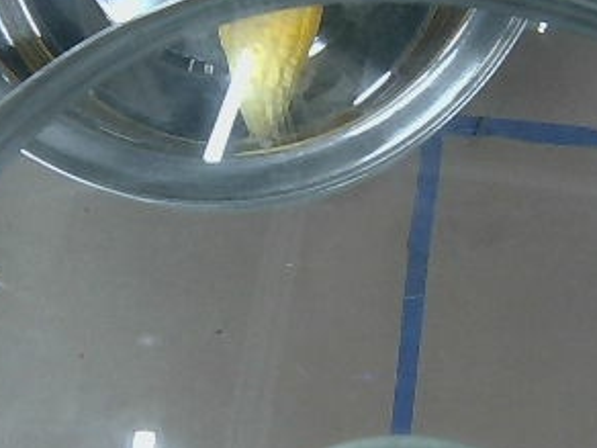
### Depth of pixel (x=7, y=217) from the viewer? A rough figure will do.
Roughly 452mm

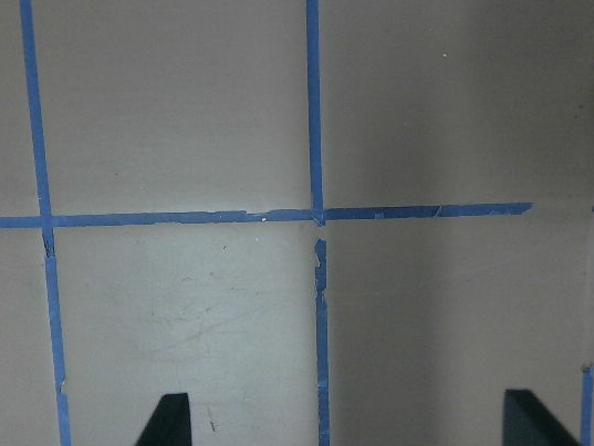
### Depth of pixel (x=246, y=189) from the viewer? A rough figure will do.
Roughly 443mm

